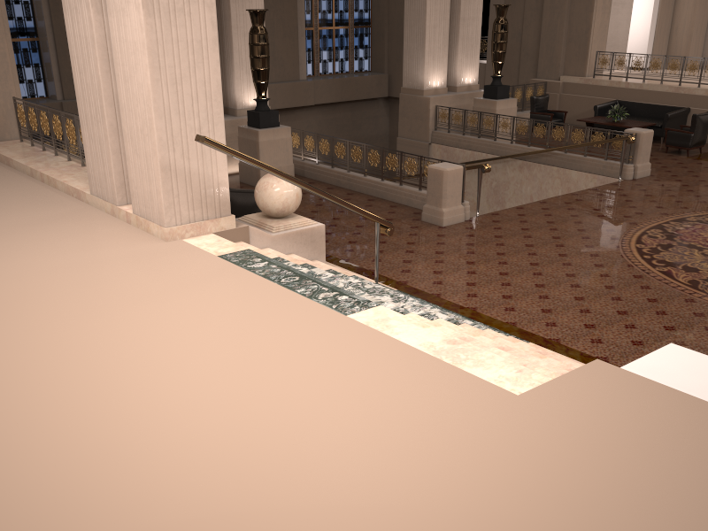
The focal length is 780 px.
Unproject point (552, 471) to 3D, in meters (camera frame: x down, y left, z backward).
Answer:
(0.98, -0.96, -3.66)

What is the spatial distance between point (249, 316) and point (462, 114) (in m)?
12.4

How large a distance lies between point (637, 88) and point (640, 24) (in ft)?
16.3

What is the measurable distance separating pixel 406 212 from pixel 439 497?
882 centimetres

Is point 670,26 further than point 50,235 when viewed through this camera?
Yes

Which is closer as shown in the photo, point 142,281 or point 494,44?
point 142,281

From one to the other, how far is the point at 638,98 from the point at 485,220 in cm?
917

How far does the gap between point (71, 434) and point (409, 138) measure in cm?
1498

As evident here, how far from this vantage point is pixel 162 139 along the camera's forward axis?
23.1 ft

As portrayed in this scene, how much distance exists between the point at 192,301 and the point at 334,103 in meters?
19.9

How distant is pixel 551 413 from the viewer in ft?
13.7

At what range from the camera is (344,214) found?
12.0 meters

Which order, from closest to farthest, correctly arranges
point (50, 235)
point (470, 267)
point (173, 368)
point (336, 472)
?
point (336, 472) < point (173, 368) < point (50, 235) < point (470, 267)

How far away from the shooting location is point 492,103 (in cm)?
1703

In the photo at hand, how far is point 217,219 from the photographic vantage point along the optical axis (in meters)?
7.56

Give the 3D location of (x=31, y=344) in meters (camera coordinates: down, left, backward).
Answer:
(0.52, 2.12, -5.09)

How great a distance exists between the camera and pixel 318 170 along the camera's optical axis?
557 inches

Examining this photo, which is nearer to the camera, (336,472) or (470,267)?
(336,472)

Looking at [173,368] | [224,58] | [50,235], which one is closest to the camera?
[173,368]

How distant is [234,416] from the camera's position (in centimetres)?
418

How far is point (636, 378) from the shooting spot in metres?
4.60

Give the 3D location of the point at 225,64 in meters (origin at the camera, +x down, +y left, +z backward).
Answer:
(-3.64, 2.35, -14.83)

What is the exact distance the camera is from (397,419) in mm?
4142
